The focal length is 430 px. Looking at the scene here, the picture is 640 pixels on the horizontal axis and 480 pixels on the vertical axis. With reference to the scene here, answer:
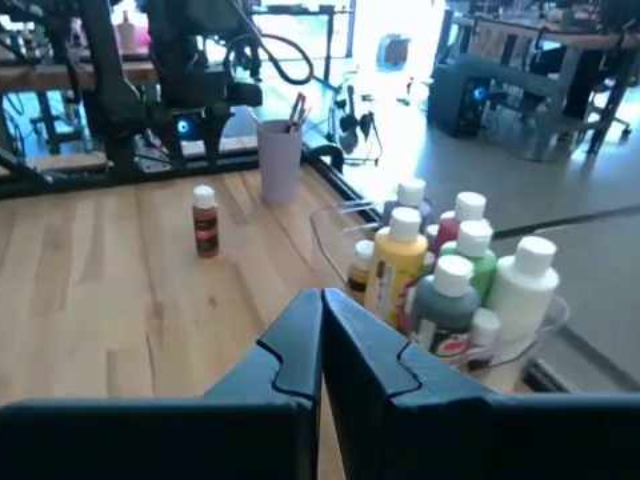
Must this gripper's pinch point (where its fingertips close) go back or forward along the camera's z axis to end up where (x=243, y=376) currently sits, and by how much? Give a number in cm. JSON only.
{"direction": "back", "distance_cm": 4.7}

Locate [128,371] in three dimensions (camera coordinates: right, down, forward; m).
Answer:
(-0.196, 0.134, 0.428)

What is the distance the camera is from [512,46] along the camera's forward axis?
3585mm

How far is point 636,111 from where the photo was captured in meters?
4.231

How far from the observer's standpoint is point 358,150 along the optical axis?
3.115 meters

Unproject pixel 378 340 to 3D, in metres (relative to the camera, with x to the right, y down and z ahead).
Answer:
(0.010, 0.018, 0.078)

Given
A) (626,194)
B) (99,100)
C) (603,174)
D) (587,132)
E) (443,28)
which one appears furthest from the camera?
(443,28)

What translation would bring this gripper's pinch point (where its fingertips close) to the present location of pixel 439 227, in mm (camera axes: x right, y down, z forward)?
(122, -31, 354)

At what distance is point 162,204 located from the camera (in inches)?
28.45

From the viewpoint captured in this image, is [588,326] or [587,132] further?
[587,132]

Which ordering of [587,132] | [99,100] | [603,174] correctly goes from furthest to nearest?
[587,132] > [603,174] > [99,100]

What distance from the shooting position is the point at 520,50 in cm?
352.9

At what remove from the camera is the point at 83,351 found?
1.457ft

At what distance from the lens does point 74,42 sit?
4.981 ft

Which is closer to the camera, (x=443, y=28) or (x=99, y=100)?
(x=99, y=100)

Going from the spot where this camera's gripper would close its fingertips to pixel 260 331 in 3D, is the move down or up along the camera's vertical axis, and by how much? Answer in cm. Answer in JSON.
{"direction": "down", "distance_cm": 8.7}

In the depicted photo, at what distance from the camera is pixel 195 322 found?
1.629 ft

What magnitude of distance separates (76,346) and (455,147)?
328.5 centimetres

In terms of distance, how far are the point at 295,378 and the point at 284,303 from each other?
478 millimetres

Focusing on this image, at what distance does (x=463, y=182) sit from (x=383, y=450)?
2.973 metres

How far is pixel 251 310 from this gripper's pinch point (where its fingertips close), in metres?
0.426

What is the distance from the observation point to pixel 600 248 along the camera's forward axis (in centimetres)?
227.7

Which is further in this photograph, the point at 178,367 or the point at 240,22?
the point at 240,22

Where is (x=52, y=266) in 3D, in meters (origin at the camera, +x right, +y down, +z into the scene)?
(-0.364, 0.036, 0.561)

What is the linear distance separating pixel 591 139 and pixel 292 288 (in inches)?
144.98

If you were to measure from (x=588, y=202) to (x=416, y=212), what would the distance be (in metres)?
2.769

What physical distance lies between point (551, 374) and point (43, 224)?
2.333 feet
